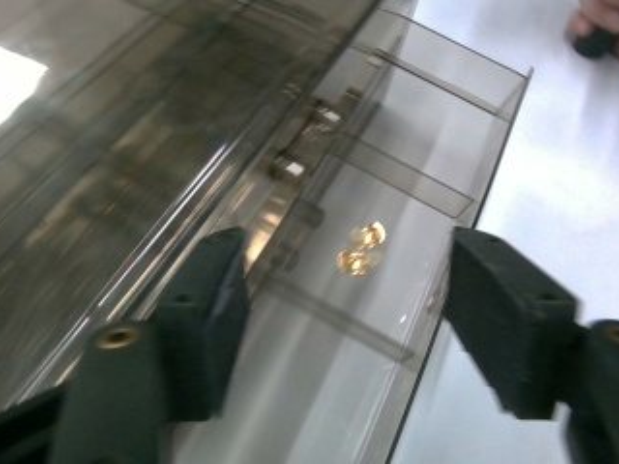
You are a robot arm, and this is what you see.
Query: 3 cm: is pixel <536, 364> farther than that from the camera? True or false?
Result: true
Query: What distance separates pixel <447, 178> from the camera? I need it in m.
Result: 0.239 m
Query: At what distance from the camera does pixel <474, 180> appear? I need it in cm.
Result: 24.0 cm
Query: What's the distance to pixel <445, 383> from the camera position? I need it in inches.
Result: 7.5 in
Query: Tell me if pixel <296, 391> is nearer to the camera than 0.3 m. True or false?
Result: true
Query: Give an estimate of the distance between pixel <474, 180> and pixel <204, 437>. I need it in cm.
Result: 19.2 cm
